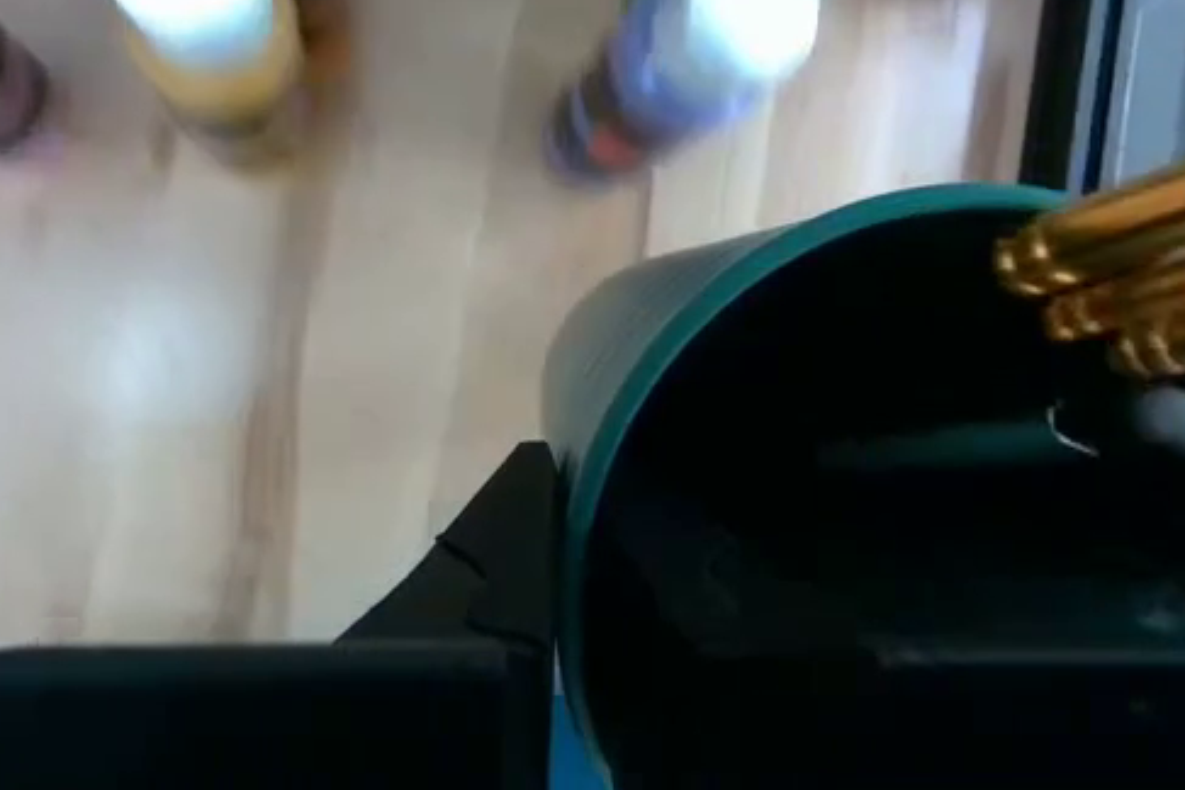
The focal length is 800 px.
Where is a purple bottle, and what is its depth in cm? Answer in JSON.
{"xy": [714, 37], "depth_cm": 14.8}
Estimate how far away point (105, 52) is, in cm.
21.8
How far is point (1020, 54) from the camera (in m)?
0.278
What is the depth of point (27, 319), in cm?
21.3
